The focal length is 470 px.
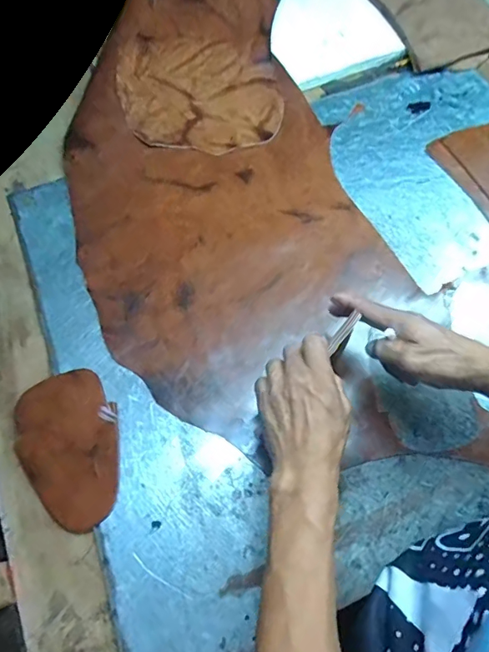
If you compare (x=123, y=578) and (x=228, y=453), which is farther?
(x=228, y=453)

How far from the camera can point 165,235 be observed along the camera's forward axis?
2.048 feet

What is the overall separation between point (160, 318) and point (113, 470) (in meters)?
0.18

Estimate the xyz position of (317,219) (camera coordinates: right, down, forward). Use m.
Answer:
(0.098, -0.142, 0.631)

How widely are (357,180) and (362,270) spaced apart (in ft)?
0.50

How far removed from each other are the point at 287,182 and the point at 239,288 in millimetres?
188

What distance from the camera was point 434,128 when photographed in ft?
2.35

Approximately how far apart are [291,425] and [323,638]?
15.4 centimetres

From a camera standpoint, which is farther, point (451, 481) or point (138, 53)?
point (138, 53)

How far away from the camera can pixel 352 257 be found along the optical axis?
60.0 cm

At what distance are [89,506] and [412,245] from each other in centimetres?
49.3

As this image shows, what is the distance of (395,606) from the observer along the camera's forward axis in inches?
14.70

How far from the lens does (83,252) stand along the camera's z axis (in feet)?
2.01

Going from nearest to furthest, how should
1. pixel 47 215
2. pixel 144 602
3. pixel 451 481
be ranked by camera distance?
pixel 144 602, pixel 451 481, pixel 47 215

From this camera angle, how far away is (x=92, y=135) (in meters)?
0.68

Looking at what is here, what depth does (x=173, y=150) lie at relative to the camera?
2.258 feet

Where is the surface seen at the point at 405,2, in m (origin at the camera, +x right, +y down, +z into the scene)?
(0.270, -0.543, 0.790)

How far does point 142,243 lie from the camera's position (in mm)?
617

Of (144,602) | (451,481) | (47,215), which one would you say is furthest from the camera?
(47,215)

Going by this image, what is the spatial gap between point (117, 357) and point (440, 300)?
392 millimetres

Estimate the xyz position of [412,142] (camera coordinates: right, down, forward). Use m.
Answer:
(0.249, -0.271, 0.699)

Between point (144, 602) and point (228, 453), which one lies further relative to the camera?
point (228, 453)

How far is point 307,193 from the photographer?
0.65 m
